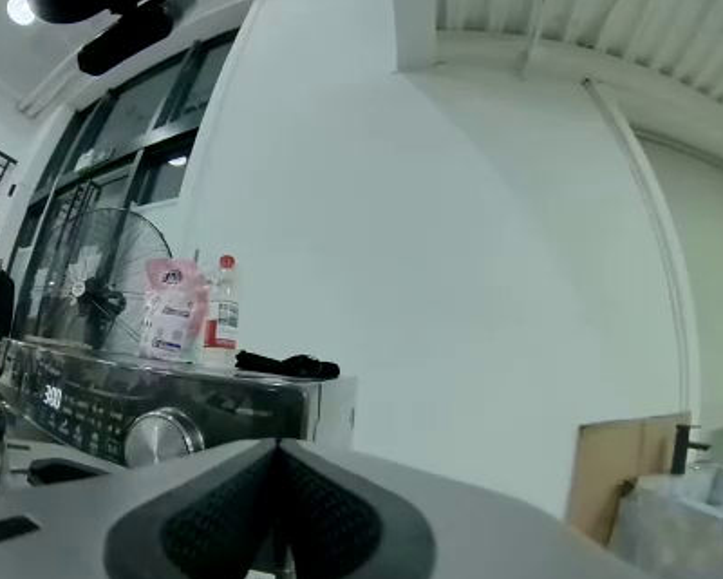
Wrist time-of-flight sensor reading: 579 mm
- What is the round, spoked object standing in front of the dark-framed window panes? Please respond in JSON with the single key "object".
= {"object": "bicycle wheel"}
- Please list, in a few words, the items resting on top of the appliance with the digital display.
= Pink pouch, red-capped bottle, black item
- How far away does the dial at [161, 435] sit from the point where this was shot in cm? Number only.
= 13.8
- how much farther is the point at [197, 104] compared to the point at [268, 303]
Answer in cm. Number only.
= 103.6
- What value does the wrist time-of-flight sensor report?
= The wrist time-of-flight sensor reports 579 mm.
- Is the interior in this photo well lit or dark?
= The interior is well lit.
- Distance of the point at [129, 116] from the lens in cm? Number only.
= 214.4
